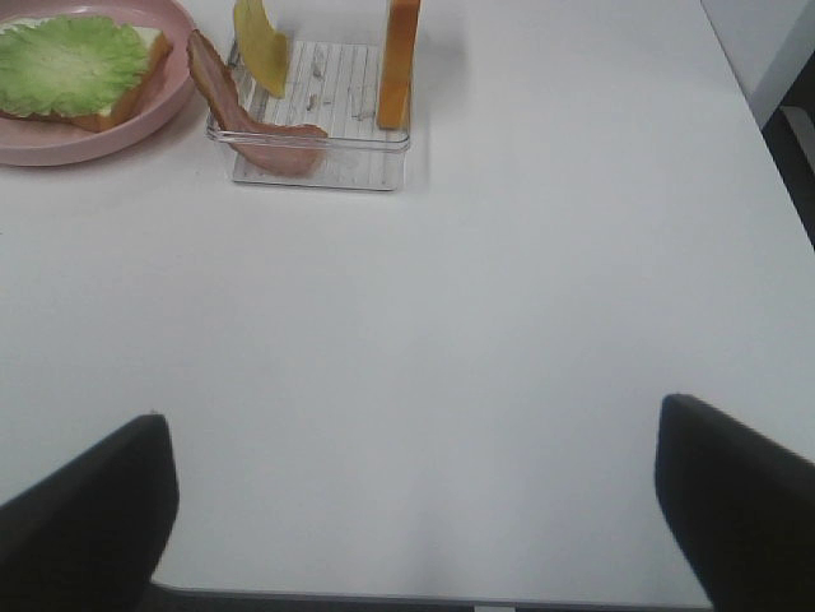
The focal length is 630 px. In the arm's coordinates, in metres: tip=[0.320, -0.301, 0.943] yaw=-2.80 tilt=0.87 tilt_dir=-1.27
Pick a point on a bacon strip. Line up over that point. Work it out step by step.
Bacon strip: at (210, 75)
Where the gripper would land: (373, 563)
Offset right in the picture ≈ -0.110 m
Offset up in the picture ≈ 0.283 m
Picture right, in the arm's axes = (cos(yaw), sin(yaw)) = (cos(-2.80), sin(-2.80)) = (-0.942, -0.335)
Picture up, in the arm's axes = (-sin(yaw), cos(yaw)) = (0.335, -0.942)
Move = offset right × picture right + offset up × picture up = -0.110 × (-0.942, -0.335) + 0.283 × (0.335, -0.942) = (0.198, -0.230) m
Goal = tip + move = (0.320, -0.301) + (0.198, -0.230) = (0.518, -0.531) m
Distance to move = √(0.198² + (-0.230)²) = 0.303 m
Lined up before the move (within 0.02 m)? 0.303 ≥ 0.02, so no
